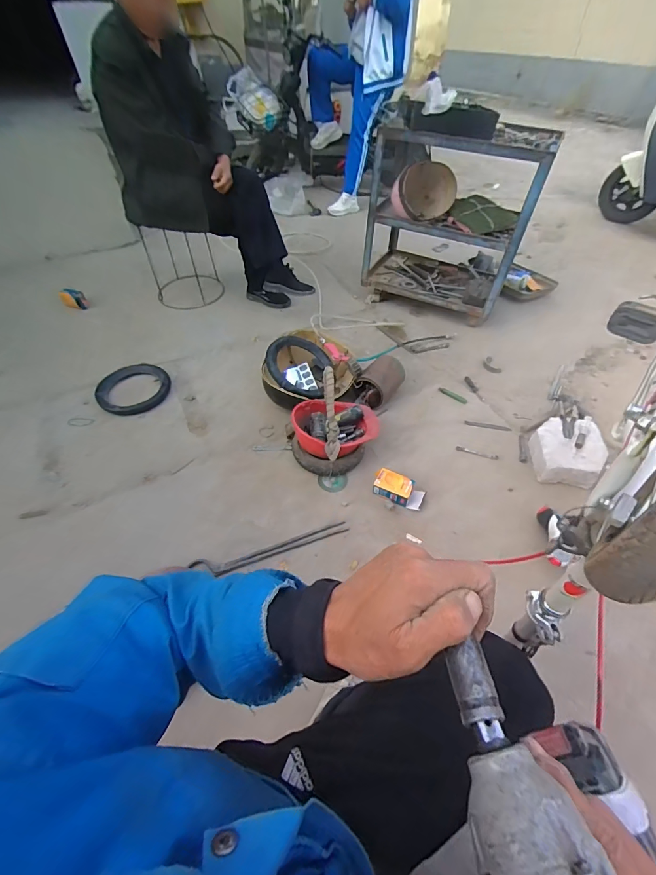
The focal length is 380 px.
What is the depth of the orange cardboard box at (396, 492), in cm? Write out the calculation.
Edge pixels: (374, 479), (424, 499)
Actual span across the view ≈ 16.3 cm
Span in pixels = sqrt((424 - 374)^2 + (499 - 479)^2) = 54 px
Depth = focal length * actual span / span in pixels = 380 * 16.3 / 54 = 114.7 cm
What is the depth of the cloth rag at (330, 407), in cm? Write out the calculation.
Edge pixels: (330, 366), (333, 461)
Actual span across the view ≈ 27.7 cm
Span in pixels = sqrt((333 - 330)^2 + (461 - 366)^2) = 95 px
Depth = focal length * actual span / span in pixels = 380 * 27.7 / 95 = 110.8 cm
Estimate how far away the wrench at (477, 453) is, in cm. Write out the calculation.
Edge pixels: (455, 448), (498, 458)
Actual span across the view ≈ 15.2 cm
Span in pixels = sqrt((498 - 455)^2 + (458 - 448)^2) = 44 px
Depth = focal length * actual span / span in pixels = 380 * 15.2 / 44 = 131.3 cm
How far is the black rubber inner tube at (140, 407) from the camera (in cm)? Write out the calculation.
Edge pixels: (94, 399), (171, 381)
Actual span across the view ≈ 31.6 cm
Span in pixels = sqrt((171 - 94)^2 + (399 - 381)^2) = 79 px
Depth = focal length * actual span / span in pixels = 380 * 31.6 / 79 = 152.0 cm
